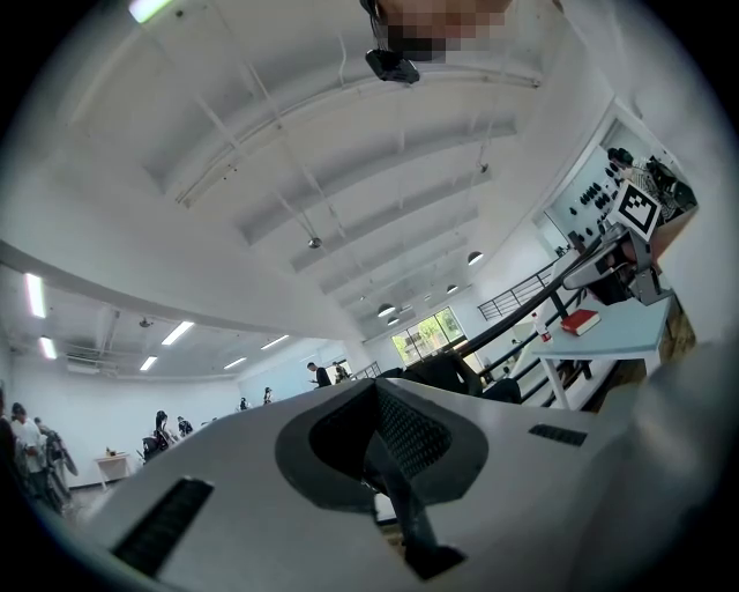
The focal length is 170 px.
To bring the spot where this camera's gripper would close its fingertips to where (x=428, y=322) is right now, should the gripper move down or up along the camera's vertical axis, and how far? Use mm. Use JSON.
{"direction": "down", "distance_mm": 1032}

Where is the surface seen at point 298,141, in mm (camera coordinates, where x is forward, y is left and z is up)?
(1514, 797, 1747)

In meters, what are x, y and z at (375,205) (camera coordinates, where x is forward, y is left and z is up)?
(3.090, -0.130, 1.719)

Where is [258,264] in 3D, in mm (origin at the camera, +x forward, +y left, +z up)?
(2539, 1799, 515)

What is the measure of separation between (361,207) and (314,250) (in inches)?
52.66

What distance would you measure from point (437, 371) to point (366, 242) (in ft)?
12.46

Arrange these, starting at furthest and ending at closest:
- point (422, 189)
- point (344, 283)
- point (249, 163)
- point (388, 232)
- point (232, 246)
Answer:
point (344, 283), point (388, 232), point (422, 189), point (232, 246), point (249, 163)

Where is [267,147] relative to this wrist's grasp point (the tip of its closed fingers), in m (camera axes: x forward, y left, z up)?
(1.171, 1.022, 1.537)

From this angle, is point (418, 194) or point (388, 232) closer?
point (418, 194)

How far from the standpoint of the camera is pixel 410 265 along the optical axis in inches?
215.26

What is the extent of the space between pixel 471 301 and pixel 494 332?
6.91m

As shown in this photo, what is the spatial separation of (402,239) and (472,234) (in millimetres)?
2905

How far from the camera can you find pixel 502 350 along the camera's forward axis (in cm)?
562.6

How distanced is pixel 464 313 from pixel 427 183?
5.52m

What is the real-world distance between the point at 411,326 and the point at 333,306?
11.466 ft

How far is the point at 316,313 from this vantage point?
4.05 m

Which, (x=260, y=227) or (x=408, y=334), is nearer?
(x=260, y=227)

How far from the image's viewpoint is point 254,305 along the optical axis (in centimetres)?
218.6

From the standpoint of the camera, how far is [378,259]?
470.1 centimetres

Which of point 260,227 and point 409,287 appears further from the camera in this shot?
point 409,287

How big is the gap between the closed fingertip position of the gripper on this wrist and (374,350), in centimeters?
706.7

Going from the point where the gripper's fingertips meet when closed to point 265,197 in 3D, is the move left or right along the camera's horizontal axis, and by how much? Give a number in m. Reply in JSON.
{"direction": "left", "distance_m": 1.408}

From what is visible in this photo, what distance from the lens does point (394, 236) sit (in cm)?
415.2

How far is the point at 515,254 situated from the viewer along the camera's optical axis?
433.7 centimetres

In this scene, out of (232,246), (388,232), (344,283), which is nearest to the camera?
(232,246)

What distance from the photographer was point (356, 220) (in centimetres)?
326.0

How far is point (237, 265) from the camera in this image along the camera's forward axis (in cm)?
205.8
